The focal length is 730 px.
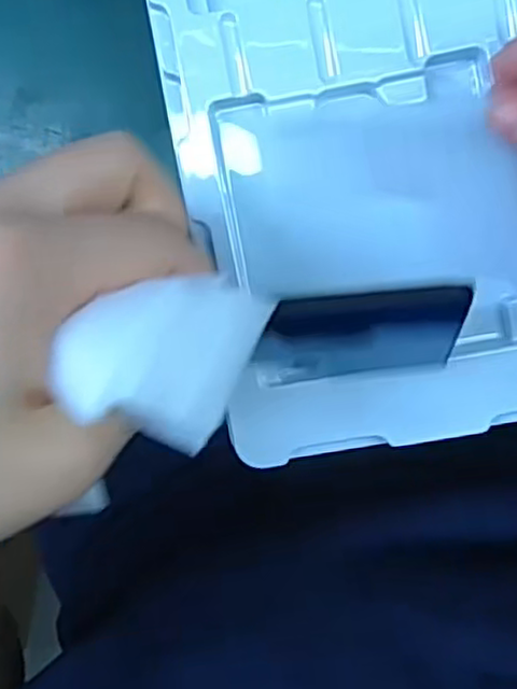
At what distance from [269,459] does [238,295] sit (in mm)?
98

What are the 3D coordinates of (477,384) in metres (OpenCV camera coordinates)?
(0.076, 0.012, 0.262)

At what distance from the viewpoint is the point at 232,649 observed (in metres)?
0.225

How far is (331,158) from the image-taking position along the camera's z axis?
0.827ft

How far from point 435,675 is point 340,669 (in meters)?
0.026

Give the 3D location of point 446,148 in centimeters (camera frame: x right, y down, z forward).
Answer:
(6.5, -6.9, 25.0)

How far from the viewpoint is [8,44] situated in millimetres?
291

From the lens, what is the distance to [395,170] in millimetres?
254

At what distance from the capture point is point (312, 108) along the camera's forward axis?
245 mm

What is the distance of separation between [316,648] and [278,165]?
0.152m

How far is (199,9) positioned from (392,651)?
0.693ft

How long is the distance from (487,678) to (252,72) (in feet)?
0.646

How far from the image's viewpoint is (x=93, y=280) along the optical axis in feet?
0.556

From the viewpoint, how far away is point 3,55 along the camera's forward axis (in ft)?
0.960

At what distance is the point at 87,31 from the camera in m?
0.288

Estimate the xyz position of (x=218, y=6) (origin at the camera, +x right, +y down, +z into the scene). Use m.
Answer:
(-0.014, -0.116, 0.238)

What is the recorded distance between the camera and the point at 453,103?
0.244 m
